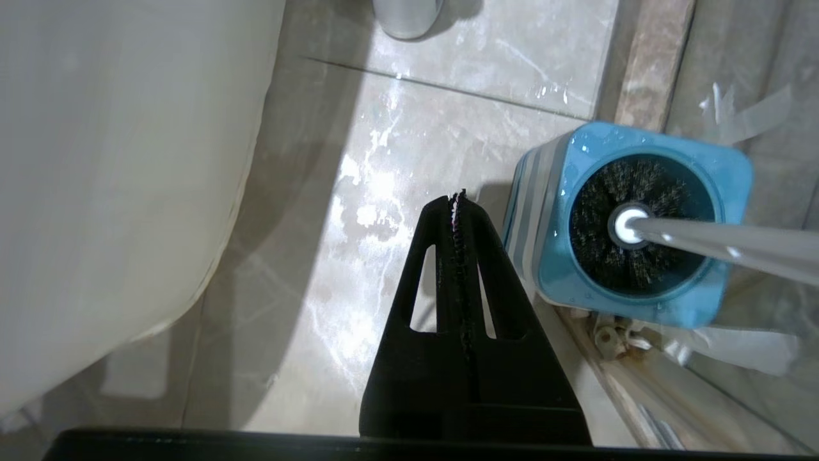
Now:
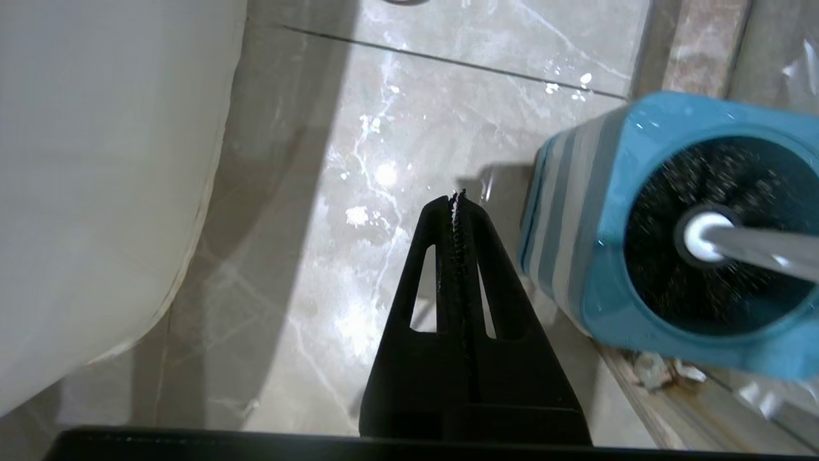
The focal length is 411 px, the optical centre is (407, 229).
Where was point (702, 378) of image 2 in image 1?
[647, 347]
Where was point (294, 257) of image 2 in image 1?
[312, 250]
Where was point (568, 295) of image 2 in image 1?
[532, 270]
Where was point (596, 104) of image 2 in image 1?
[565, 125]
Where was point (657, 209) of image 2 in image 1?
[597, 206]
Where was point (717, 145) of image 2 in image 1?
[639, 160]
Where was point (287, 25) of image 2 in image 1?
[311, 56]
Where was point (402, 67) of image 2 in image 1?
[407, 93]
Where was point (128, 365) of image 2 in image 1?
[165, 343]
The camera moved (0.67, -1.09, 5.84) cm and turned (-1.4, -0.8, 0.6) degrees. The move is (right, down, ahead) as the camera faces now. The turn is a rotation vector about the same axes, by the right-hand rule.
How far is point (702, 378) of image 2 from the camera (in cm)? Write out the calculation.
Match in image 1: (647, 347)
Lens distortion: small
With the camera's turn undone = (647, 347) rotated by (1.4, 0.8, -0.6) degrees = (654, 335)
Shift in x = 654 - 702 = -48 px
Pixels from centre = 654 - 407 = 247 px
Depth = (focal length * move right - pixels from centre * move ahead) / shift = (411 * 0.67 - 247 * 5.84) / (-48) = (275.37 - 1442.48) / (-48) = -1167.11 / (-48) = 24.3 cm
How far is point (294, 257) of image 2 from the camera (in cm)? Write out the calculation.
Match in image 1: (312, 250)
Lens distortion: small
With the camera's turn undone = (312, 250) rotated by (1.4, 0.8, -0.6) degrees = (318, 241)
Shift in x = 318 - 294 = 24 px
Pixels from centre = 318 - 407 = -89 px
Depth = (focal length * move right - pixels from centre * move ahead) / shift = (411 * 0.67 - (-89) * 5.84) / 24 = (275.37 - (-519.76)) / 24 = 795.13 / 24 = 33.1 cm
